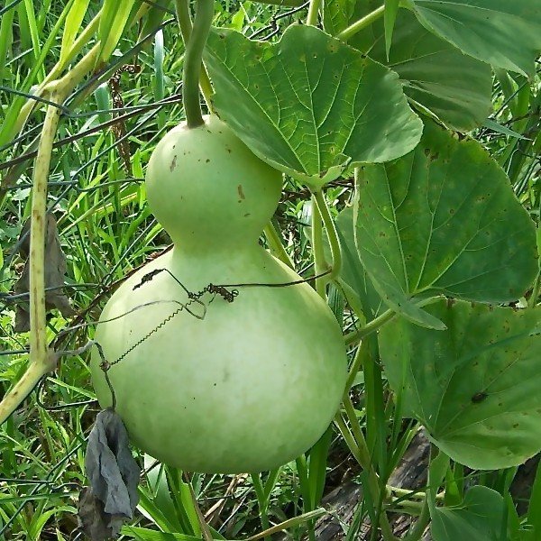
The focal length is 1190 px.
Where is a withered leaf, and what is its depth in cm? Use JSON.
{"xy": [108, 479], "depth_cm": 83.0}
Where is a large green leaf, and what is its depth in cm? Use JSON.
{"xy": [309, 103], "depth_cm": 86.4}
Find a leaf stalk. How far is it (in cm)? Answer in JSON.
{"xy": [361, 24], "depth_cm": 95.7}
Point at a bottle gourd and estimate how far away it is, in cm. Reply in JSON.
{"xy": [224, 346], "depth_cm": 83.2}
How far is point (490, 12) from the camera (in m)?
0.933
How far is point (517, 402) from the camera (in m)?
0.969
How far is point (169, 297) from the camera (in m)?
0.861
